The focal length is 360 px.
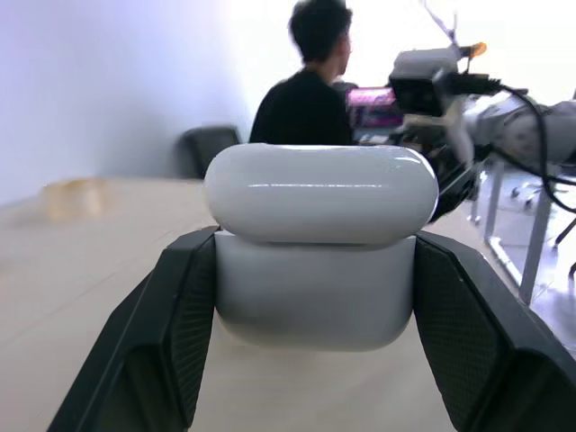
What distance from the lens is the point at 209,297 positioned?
0.273 feet

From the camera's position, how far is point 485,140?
12.98 inches

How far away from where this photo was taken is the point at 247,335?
89 millimetres

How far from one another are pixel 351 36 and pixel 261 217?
3.947ft

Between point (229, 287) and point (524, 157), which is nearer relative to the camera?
point (229, 287)

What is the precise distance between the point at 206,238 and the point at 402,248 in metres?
0.05

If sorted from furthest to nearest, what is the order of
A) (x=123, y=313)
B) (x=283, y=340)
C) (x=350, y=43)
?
1. (x=350, y=43)
2. (x=283, y=340)
3. (x=123, y=313)

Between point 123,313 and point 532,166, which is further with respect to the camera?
point 532,166

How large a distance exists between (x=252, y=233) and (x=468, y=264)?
47mm

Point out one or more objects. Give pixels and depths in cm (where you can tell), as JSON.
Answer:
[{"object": "person", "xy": [311, 89]}, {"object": "case", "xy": [319, 243], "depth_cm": 8.4}]

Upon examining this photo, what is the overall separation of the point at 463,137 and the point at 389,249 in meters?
0.24

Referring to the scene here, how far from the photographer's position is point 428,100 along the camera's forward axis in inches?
10.92

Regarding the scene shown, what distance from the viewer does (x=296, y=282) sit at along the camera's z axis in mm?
85

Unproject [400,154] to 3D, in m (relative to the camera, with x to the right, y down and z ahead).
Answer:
(0.026, -0.015, 0.082)

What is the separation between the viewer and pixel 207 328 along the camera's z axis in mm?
81

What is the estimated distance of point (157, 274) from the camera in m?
0.07

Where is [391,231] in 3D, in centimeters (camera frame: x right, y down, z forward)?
(2.3, 0.3, 8.0)

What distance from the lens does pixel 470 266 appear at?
72 millimetres
